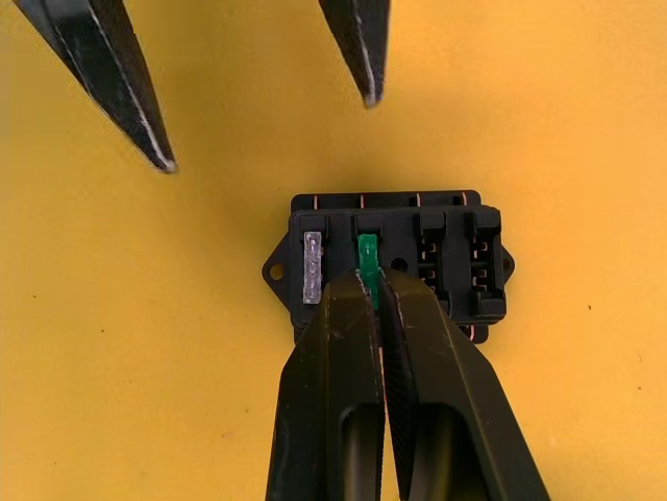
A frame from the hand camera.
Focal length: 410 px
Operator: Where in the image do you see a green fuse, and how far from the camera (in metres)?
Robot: x=365, y=254, 0.107 meters
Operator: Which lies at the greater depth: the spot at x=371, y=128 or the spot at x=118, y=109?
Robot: spot at x=371, y=128
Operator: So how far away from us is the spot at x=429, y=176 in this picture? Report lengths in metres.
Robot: 0.144
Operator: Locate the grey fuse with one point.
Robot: x=313, y=266
